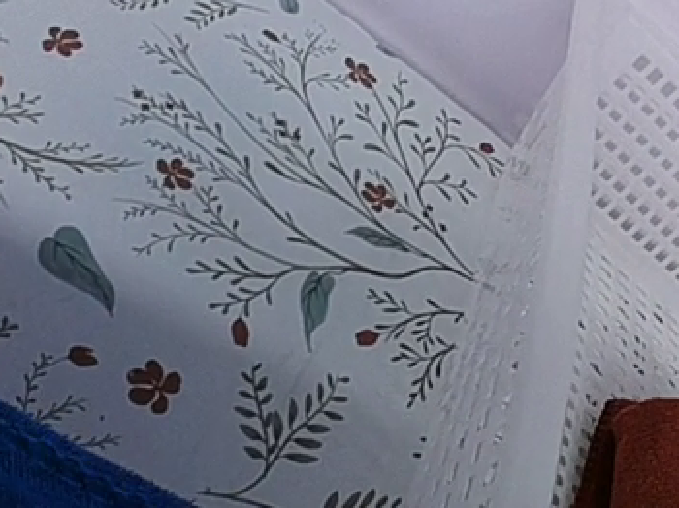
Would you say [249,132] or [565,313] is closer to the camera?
[565,313]

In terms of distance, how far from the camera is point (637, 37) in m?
0.295

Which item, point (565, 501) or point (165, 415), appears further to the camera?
point (565, 501)

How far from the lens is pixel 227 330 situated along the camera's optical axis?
0.215 m

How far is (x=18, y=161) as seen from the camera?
20.3cm

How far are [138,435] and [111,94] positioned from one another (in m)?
0.130

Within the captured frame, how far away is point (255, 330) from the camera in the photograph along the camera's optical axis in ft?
0.722

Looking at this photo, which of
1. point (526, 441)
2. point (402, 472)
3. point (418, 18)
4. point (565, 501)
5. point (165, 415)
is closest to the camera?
point (526, 441)

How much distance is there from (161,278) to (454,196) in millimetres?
154

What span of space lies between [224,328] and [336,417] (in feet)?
0.159

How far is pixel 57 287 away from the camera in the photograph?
0.191 meters

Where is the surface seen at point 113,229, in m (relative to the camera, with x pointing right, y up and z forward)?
(-0.075, 0.008, 0.211)

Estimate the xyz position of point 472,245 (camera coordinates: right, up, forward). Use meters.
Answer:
(0.061, 0.004, 0.300)

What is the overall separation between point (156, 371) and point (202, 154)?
8.9 cm

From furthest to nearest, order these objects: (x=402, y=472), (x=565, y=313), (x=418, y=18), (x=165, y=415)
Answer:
(x=418, y=18) → (x=402, y=472) → (x=165, y=415) → (x=565, y=313)

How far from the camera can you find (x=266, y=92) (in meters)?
0.281

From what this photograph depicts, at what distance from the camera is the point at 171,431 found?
0.616 feet

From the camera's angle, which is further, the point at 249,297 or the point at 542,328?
the point at 249,297

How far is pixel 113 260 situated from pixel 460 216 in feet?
0.541

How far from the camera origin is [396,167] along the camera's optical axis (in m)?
0.300

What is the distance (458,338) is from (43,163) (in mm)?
171

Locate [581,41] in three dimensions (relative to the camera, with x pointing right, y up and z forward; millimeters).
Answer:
(88, 78, 222)

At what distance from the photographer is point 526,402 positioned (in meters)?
0.119
